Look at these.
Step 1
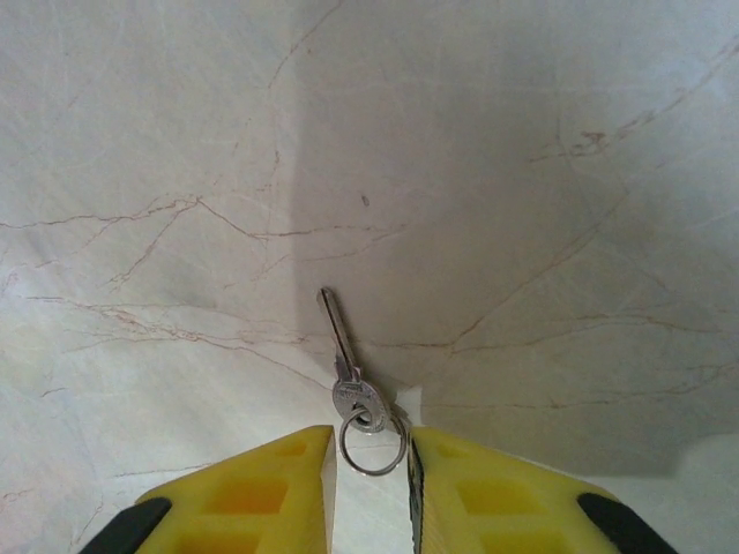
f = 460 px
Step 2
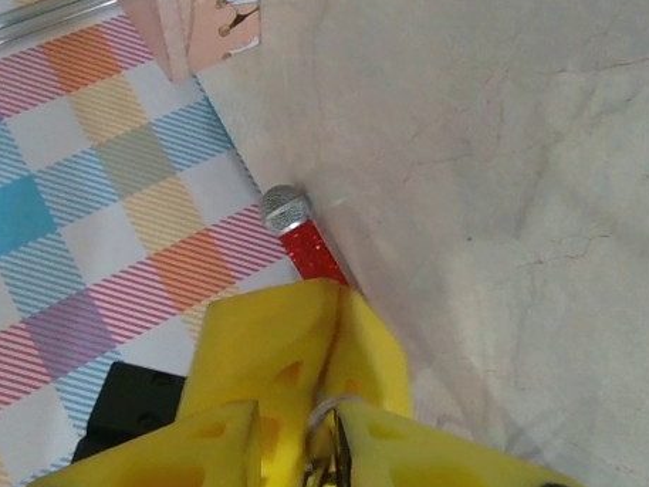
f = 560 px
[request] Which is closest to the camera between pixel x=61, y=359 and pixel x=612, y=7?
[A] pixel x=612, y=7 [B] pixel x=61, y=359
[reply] A
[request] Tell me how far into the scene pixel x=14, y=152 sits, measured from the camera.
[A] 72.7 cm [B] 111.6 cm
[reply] A
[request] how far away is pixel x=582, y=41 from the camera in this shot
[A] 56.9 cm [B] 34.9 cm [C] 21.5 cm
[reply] C
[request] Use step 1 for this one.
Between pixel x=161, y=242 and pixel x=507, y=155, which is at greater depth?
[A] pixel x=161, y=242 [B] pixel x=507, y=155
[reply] A
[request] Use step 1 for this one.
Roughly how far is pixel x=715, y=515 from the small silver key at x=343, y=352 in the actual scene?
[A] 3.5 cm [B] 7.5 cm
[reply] B
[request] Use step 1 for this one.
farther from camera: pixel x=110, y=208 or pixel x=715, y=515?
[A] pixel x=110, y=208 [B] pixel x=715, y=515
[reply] A
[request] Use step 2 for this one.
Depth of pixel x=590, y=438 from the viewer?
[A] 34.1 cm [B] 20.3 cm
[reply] A
